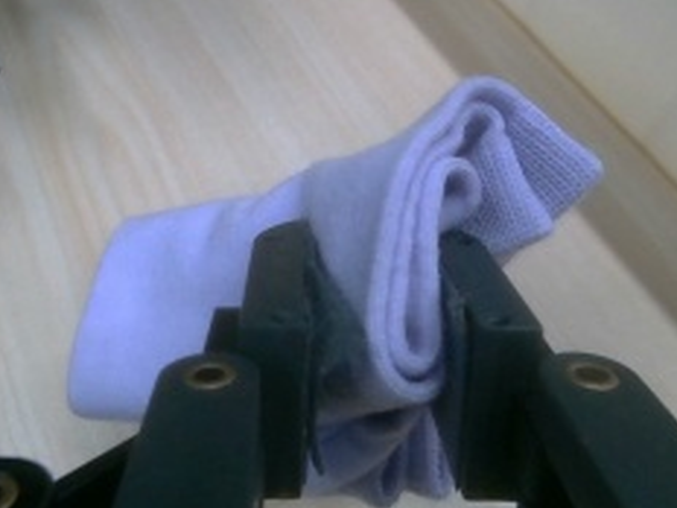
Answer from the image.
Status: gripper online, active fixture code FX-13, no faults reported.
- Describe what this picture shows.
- A black two-fingered gripper is pinching a folded lilac fabric item, which looks like a sock, above a pale wood-grain surface.
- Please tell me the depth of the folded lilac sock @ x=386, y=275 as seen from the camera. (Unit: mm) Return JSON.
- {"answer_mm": 80}
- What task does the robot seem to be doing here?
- Picking up or folding a fabric item
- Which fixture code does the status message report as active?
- FX-13
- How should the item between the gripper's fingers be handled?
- Pinch the folded layers together gently but firmly
